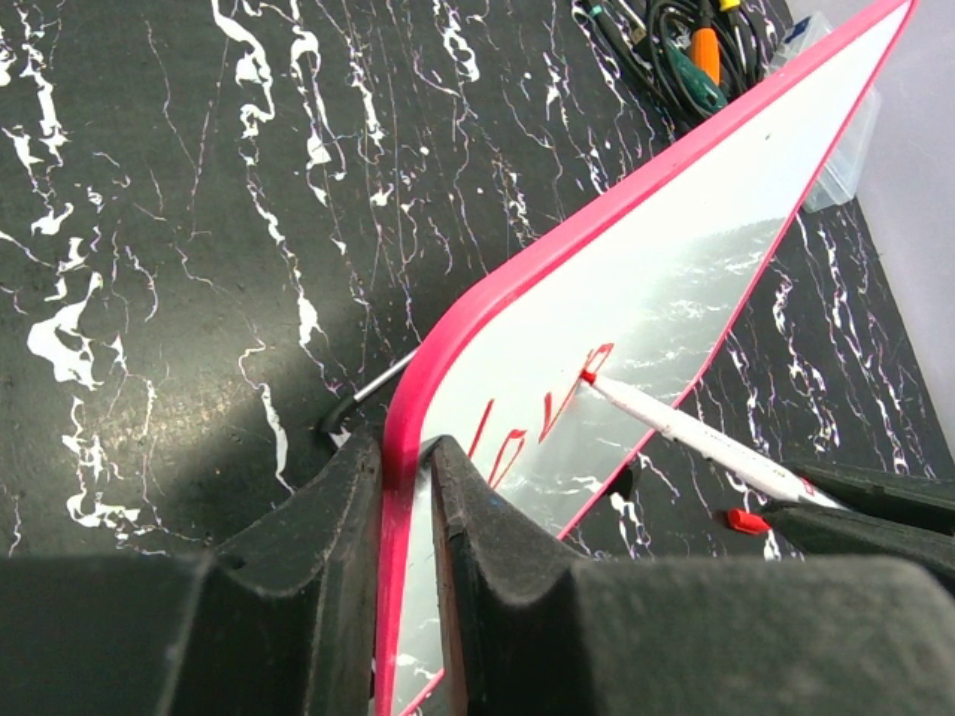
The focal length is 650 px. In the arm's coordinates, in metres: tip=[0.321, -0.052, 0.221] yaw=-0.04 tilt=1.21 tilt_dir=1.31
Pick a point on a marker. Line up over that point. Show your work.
Marker: at (758, 470)
Where the gripper would land: (201, 495)
Gap right in the picture ≈ 0.129 m
Gap up in the picture ≈ 0.000 m
Picture right, in the arm's axes = (cos(yaw), sin(yaw)) = (cos(-0.04), sin(-0.04)) = (0.999, -0.040)
Picture up, in the arm's axes = (-sin(yaw), cos(yaw)) = (0.040, 0.999)
Move = gap right · picture right + gap up · picture up = 0.129 · (0.999, -0.040) + 0.000 · (0.040, 0.999) = (0.129, -0.005) m
Target = tip + move = (0.321, -0.052) + (0.129, -0.005) = (0.450, -0.057) m
Distance to move = √(0.129² + (-0.005)²) = 0.129 m
Lined up to begin with (within 0.02 m)? 0.129 ≥ 0.02, so no
